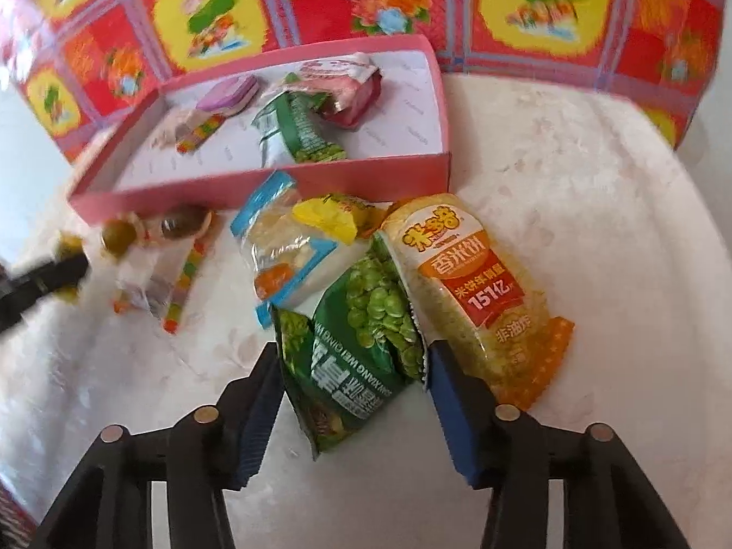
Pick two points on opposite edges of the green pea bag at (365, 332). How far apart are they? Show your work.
Actual size: about 5.0 cm
Opposite edges: (286, 390), (408, 301)
Size in pixels = sqrt((408 - 286)^2 + (390 - 301)^2) = 151 px
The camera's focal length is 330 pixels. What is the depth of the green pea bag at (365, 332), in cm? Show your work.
Depth = focal length * actual size / size in pixels = 330 * 5.0 / 151 = 10.9 cm
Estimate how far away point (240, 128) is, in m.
0.237
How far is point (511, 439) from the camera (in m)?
0.063
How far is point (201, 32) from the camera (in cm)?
23.4
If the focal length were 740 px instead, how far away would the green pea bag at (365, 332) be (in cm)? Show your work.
Depth = focal length * actual size / size in pixels = 740 * 5.0 / 151 = 24.5 cm
